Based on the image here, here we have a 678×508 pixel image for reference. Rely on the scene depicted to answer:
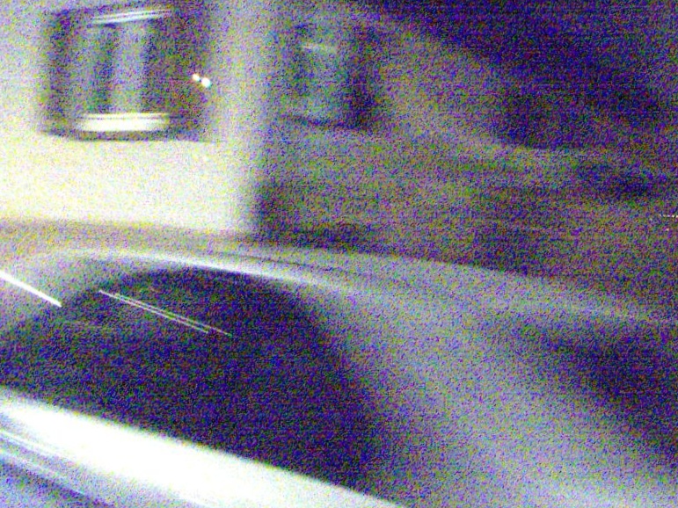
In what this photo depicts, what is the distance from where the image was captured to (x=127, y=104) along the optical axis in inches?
381

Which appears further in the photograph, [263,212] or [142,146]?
[142,146]

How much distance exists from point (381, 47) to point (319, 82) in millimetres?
833

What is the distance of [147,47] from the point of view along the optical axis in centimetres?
962

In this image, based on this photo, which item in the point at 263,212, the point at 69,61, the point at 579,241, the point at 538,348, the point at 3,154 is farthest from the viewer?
the point at 3,154

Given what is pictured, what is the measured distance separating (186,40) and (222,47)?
0.34 m

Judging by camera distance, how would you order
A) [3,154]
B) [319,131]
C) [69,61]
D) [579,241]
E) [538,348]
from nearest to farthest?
[538,348] < [579,241] < [319,131] < [69,61] < [3,154]

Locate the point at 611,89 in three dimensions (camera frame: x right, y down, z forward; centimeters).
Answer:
(402, -237, 1242)

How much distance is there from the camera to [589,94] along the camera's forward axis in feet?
40.3

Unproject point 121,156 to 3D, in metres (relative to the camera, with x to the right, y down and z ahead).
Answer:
(-2.14, -0.96, 9.56)

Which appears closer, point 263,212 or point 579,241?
point 579,241

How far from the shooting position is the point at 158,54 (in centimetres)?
900

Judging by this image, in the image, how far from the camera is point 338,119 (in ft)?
29.7

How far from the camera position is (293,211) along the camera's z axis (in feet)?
27.7

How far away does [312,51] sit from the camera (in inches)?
353

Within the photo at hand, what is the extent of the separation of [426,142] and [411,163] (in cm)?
34

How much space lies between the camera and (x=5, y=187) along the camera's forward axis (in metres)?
11.0

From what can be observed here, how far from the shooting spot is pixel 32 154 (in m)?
10.7

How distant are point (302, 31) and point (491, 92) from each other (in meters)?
3.18

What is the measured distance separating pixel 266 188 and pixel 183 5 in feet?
6.15

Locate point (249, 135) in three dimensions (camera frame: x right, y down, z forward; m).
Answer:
(-0.77, -1.03, 8.30)

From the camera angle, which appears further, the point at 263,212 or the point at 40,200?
the point at 40,200

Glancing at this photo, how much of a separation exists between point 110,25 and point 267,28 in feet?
7.90
